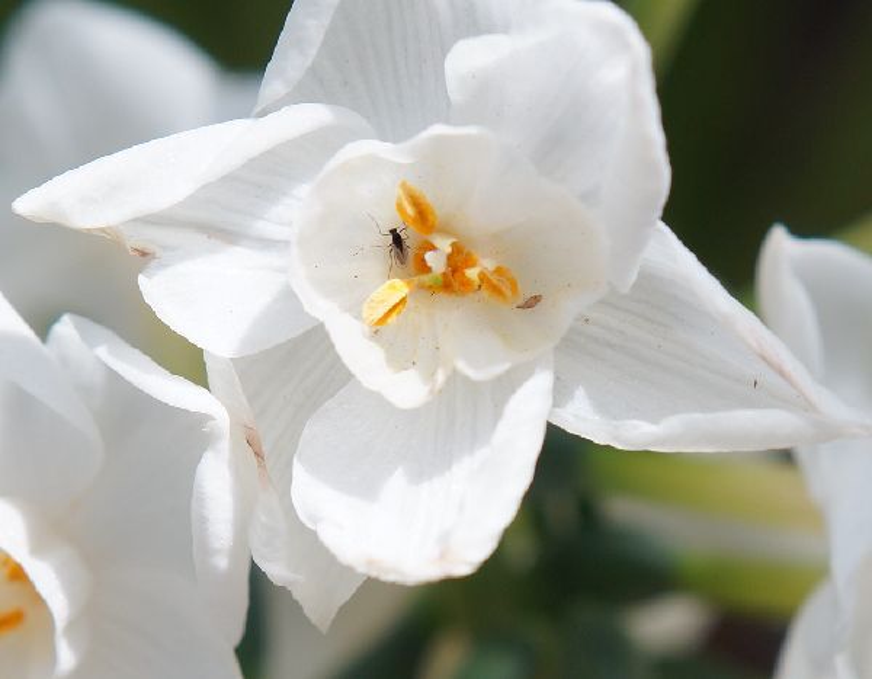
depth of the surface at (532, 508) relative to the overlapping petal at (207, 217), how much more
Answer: 3.6 centimeters.
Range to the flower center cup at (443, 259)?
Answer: 11.2 centimeters.
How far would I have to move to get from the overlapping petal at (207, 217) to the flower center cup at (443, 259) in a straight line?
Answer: 1.1 centimeters.
